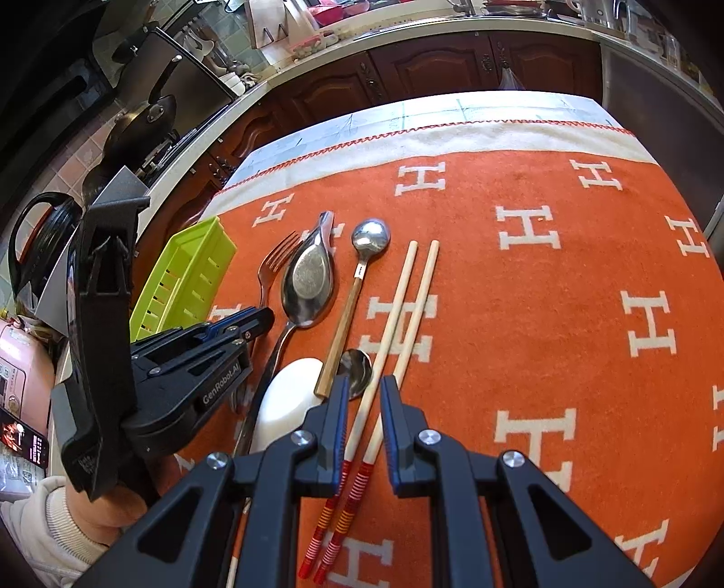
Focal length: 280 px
Pixel <341, 142> is how far from the camera (centimeters)?
Close to 33.7 cm.
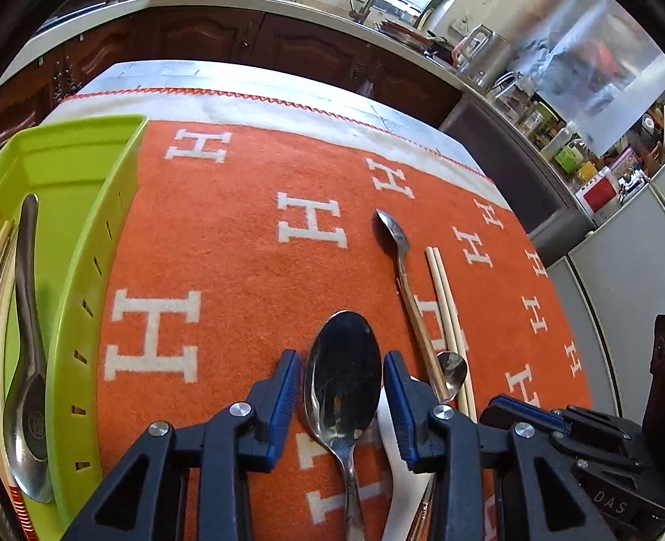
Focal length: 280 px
Pixel <126, 170> is how far from the camera (centimeters)?
Close to 10.4 cm.
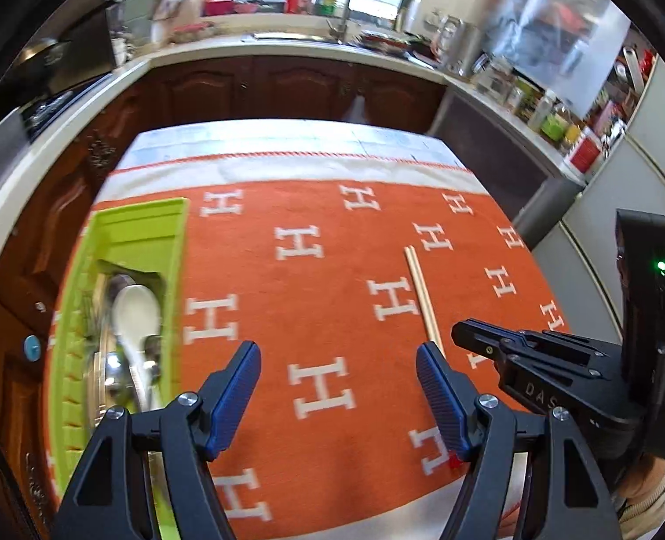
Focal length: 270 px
Pixel <203, 190> is how far from the camera (centimeters)?
Close to 30.5 cm.
